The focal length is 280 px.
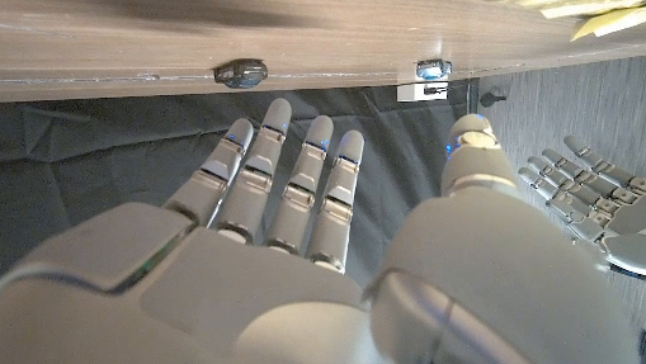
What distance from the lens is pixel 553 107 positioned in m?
1.692

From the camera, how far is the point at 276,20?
163mm

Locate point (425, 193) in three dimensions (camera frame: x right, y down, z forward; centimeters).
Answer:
(36.6, 3.8, 104.0)

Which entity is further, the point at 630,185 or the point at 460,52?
the point at 630,185

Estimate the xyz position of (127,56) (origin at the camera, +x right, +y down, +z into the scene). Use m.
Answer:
(-0.153, -0.091, 0.210)

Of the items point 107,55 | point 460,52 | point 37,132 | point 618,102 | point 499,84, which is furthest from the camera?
point 499,84

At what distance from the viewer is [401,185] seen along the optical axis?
38.51 inches

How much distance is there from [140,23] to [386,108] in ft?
2.721

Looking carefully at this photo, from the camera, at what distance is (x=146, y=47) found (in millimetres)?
193

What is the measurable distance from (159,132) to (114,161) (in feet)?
0.332

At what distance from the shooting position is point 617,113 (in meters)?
1.512

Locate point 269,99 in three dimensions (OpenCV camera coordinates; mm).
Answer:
(-138, -195, 713)

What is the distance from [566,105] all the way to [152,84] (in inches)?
80.42

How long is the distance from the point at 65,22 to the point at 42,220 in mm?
576

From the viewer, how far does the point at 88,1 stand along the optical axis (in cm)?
11.3

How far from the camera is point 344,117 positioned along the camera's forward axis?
0.833 meters

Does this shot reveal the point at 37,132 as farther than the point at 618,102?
No

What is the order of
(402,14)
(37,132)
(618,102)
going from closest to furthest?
(402,14)
(37,132)
(618,102)

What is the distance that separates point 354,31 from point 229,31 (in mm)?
86

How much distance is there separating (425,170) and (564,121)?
3.942ft

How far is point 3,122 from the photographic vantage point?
46.1cm

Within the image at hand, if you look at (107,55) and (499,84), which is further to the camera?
(499,84)

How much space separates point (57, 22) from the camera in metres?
0.131
